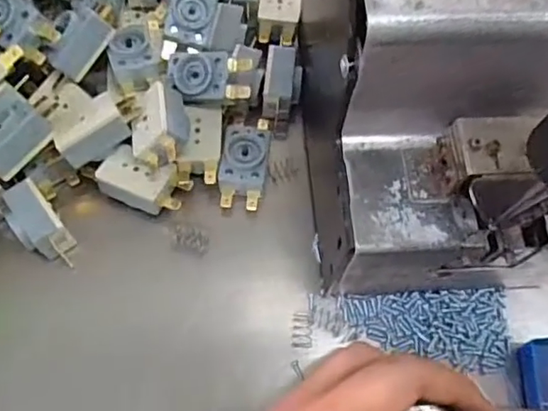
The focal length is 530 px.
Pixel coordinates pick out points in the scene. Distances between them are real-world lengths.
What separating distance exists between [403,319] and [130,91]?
0.197 m

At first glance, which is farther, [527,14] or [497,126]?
[497,126]

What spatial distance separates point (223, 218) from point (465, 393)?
6.16 inches

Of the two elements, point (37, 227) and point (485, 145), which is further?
point (37, 227)

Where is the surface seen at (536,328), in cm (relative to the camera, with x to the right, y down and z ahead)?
(13.9, 6.5, 28.3)

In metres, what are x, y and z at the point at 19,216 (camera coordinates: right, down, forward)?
(-0.133, 0.006, 0.275)

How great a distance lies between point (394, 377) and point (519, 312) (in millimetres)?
108

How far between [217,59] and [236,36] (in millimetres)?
44

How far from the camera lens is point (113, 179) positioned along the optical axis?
0.286 meters

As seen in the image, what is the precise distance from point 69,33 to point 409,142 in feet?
0.636

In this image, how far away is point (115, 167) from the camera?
0.946 feet

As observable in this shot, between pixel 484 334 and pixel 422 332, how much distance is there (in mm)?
33

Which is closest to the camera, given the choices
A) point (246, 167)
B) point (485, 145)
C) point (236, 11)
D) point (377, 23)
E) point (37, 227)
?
point (377, 23)

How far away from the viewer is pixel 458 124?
0.213 meters

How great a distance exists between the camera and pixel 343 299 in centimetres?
28.5

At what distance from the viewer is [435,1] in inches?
7.27

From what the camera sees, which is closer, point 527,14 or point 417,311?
point 527,14

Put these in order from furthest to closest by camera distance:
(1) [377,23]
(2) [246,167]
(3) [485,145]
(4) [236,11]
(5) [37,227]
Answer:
(4) [236,11] > (2) [246,167] > (5) [37,227] > (3) [485,145] > (1) [377,23]

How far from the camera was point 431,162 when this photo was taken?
9.05 inches

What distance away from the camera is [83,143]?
0.283 metres

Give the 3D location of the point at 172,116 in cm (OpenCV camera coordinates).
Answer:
(-5.4, -4.8, 28.0)

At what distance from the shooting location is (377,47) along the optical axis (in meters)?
0.187

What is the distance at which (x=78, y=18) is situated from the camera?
0.292 metres
